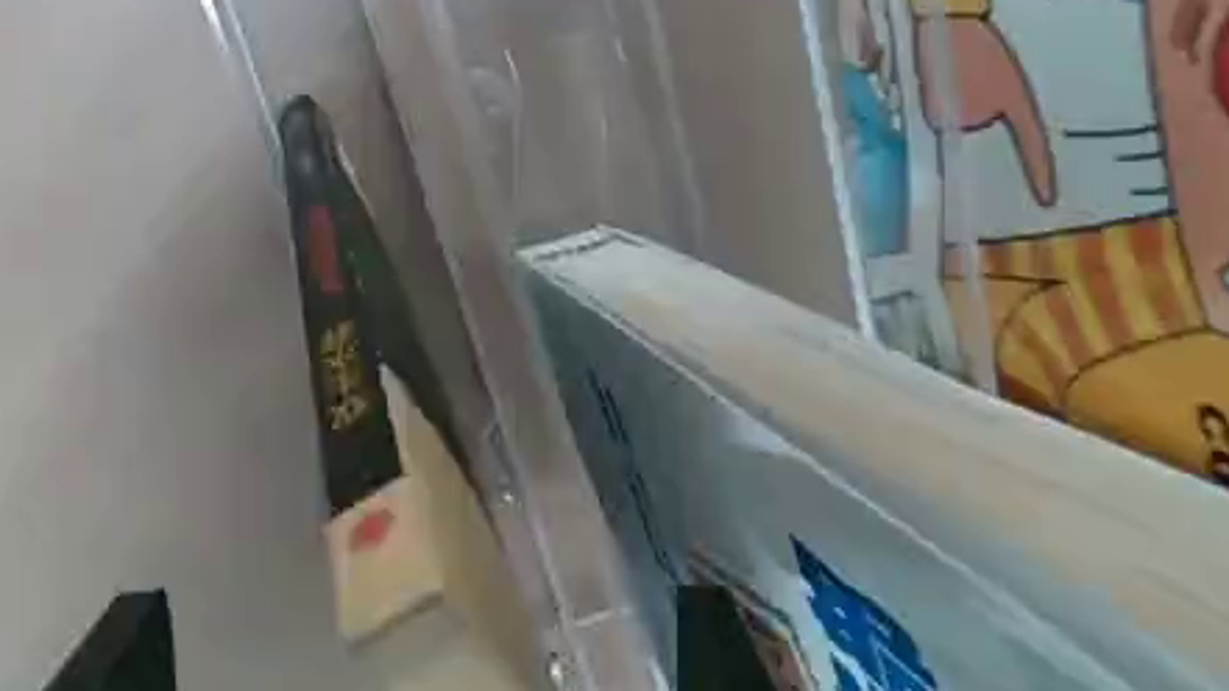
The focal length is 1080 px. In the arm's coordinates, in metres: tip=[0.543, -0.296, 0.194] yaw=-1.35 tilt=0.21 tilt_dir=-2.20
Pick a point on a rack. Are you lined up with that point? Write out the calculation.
Rack: pixel (489, 115)
Where the gripper would land: (432, 611)
Gap right in the picture ≈ 0.034 m
Gap up in the picture ≈ 0.042 m
Picture right, in the arm's axes = (cos(yaw), sin(yaw)) = (cos(-1.35), sin(-1.35)) = (0.219, -0.976)
Picture up, in the arm's axes = (-sin(yaw), cos(yaw)) = (0.976, 0.219)
Move = gap right × picture right + gap up × picture up = 0.034 × (0.219, -0.976) + 0.042 × (0.976, 0.219) = (0.048, -0.024) m
Goal = tip + move = (0.543, -0.296) + (0.048, -0.024) = (0.591, -0.320) m
Length of the move = √(0.048² + (-0.024)²) = 0.054 m
Lined up (within 0.02 m)? 0.054 ≥ 0.02, so no
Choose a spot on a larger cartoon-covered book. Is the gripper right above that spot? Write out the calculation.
Larger cartoon-covered book: pixel (1077, 115)
Where the gripper would land: (432, 611)
Gap right in the picture ≈ 0.073 m
Gap up in the picture ≈ 0.074 m
Picture right, in the arm's axes = (cos(yaw), sin(yaw)) = (cos(-1.35), sin(-1.35)) = (0.219, -0.976)
Picture up, in the arm's axes = (-sin(yaw), cos(yaw)) = (0.976, 0.219)
Move = gap right × picture right + gap up × picture up = 0.073 × (0.219, -0.976) + 0.074 × (0.976, 0.219) = (0.088, -0.055) m
Goal = tip + move = (0.543, -0.296) + (0.088, -0.055) = (0.631, -0.351) m
Length of the move = √(0.088² + (-0.055)²) = 0.104 m
Lined up (within 0.02 m)? 0.104 ≥ 0.02, so no
